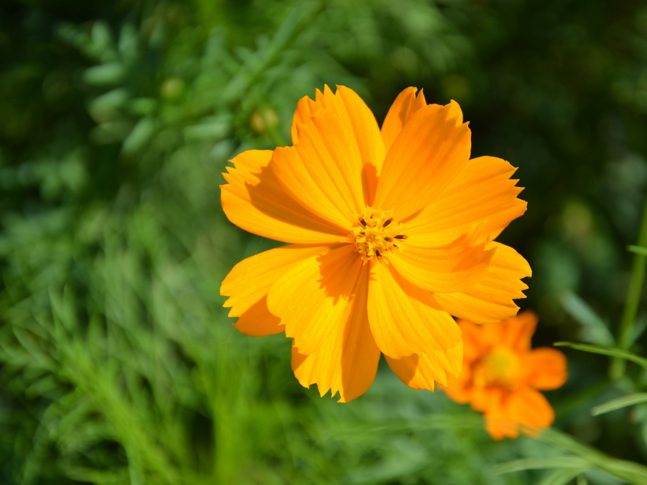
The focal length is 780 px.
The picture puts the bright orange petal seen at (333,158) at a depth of 6 in.
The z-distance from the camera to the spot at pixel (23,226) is 9 in.
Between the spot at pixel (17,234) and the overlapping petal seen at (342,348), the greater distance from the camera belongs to the spot at pixel (17,234).
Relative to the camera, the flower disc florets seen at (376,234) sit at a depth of 6 in.
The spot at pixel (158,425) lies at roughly 9 in from the camera.
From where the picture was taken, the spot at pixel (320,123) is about 6 in away.
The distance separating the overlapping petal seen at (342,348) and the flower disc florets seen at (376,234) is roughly 1 in.
